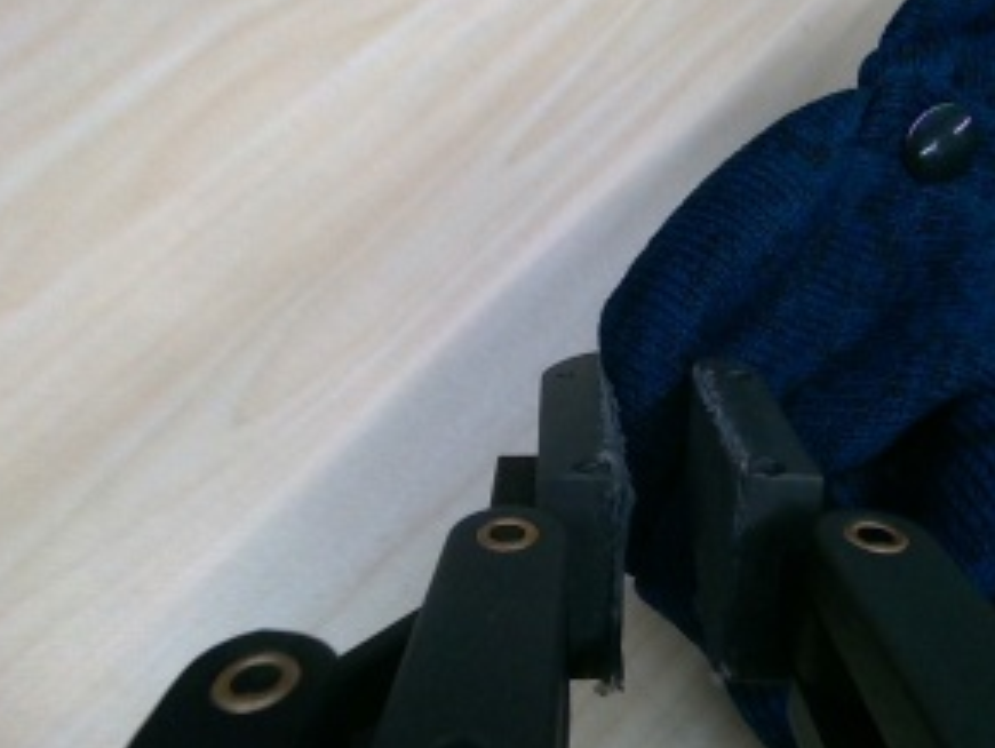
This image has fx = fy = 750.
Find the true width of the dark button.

0.5 inches.

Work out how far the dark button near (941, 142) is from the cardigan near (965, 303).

1.0 inches.

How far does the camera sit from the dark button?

4.4 inches.

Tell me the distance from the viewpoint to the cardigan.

4.2 inches.

